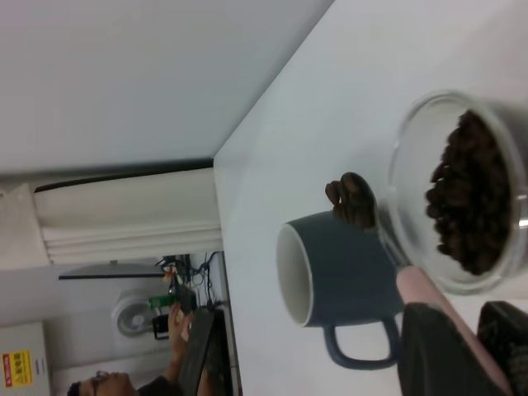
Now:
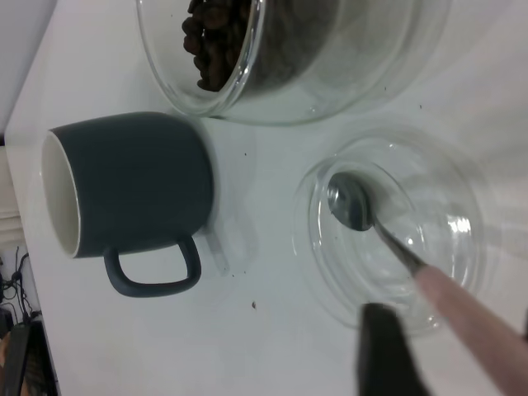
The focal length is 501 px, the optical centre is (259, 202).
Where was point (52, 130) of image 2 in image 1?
[289, 223]
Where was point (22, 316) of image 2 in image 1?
[206, 301]
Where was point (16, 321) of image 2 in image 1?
[199, 302]
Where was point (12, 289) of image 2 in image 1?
[200, 276]
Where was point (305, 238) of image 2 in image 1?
hidden
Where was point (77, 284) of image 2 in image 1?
[270, 303]
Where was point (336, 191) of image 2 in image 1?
out of view
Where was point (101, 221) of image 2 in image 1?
[326, 305]
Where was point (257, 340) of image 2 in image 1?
out of view
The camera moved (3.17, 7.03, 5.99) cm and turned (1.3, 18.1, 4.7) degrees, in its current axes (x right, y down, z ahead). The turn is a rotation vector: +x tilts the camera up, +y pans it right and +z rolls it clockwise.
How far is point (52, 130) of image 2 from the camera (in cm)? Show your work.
Same point in image 1: (289, 223)
Lens distortion: small
With the camera's turn undone = (289, 223) rotated by (-1.3, -18.1, -4.7) degrees = (130, 239)
Disparity in y = 239 - 130 = 109 px
Pixels from centre = 239 - 202 = 37 px
Depth = (focal length * move down - pixels from centre * move ahead) / disparity = (501 * 7.03 - 37 * 5.99) / 109 = (3522.03 - 221.63) / 109 = 3300.4 / 109 = 30.3 cm
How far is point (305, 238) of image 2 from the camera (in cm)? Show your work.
Same point in image 1: hidden, so can't triangulate
Depth by eye: about 26.9 cm
